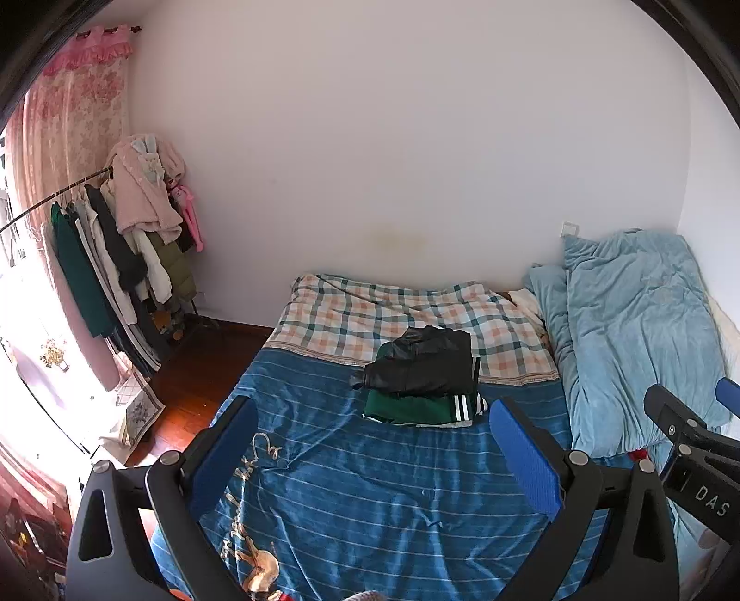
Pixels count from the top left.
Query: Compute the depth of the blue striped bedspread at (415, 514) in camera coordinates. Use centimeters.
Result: 57.7
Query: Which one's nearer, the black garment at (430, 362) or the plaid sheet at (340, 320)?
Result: black garment
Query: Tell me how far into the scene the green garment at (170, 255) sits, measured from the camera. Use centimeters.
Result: 122.7
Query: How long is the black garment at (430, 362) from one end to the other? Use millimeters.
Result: 308
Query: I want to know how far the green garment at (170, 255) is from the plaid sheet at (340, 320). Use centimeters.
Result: 100.3
